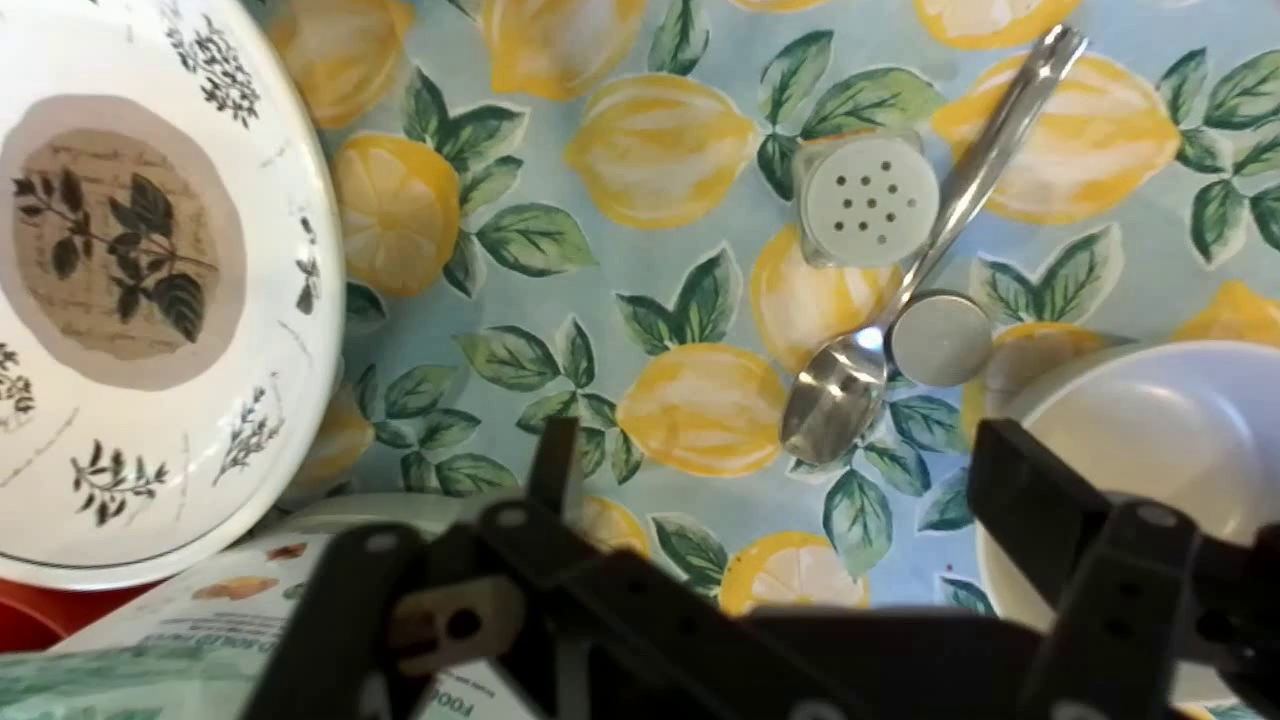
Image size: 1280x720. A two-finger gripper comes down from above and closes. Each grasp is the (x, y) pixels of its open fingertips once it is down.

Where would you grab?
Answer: [[828, 288], [890, 107]]

